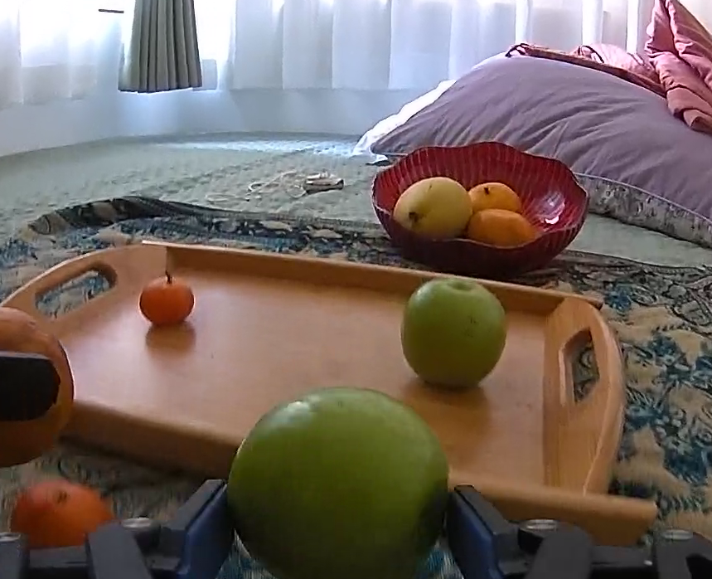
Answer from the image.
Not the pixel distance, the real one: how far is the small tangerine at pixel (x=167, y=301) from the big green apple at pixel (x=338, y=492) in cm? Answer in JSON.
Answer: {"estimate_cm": 29.5}
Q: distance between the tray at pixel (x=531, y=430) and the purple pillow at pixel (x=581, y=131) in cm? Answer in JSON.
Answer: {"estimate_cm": 74.5}
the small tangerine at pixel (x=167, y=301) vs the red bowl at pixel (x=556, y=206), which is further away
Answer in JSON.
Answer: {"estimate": "red bowl"}
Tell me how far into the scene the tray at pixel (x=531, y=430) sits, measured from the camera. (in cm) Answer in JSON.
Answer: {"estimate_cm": 29.2}
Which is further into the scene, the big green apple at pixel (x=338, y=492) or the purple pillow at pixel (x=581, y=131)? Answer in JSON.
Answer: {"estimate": "purple pillow"}
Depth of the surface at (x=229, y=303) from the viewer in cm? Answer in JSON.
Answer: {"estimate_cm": 43.6}
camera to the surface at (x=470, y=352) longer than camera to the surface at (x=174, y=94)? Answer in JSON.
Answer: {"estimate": false}
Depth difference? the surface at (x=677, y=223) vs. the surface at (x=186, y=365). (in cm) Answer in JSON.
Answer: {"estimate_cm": 44.5}
